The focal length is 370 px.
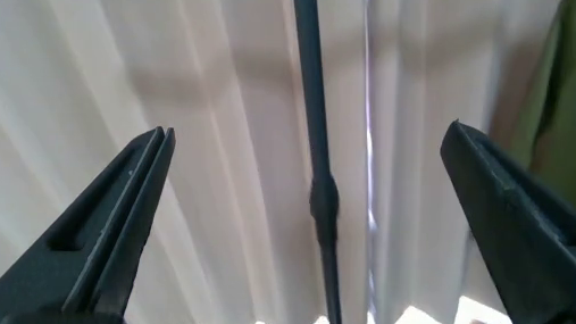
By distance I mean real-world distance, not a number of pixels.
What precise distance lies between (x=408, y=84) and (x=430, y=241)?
365 mm

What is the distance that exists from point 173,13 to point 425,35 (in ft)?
1.151

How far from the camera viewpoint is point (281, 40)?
0.535 metres

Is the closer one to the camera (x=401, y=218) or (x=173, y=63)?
(x=173, y=63)

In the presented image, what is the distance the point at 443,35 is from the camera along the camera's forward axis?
52.0cm

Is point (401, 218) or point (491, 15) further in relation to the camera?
point (401, 218)

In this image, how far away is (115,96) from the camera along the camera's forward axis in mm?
559

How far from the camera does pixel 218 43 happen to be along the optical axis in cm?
52.1

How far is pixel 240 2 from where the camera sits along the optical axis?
0.493 metres

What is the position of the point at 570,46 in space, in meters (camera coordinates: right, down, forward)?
(0.328, -0.135, 0.429)

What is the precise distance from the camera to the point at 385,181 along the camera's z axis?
677mm

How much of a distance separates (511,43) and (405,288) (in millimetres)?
576

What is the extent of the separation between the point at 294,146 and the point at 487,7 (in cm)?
35.3

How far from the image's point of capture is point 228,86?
1.841 feet

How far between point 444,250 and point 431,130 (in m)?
0.307

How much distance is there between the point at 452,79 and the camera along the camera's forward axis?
1.830 ft

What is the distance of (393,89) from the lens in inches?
22.43

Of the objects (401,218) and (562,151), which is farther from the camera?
(401,218)

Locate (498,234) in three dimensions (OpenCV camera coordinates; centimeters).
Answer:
(7.2, 2.5, 12.7)

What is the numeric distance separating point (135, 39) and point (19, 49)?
186mm

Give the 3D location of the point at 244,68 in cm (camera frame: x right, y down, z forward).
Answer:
(-6.5, -14.1, 55.1)
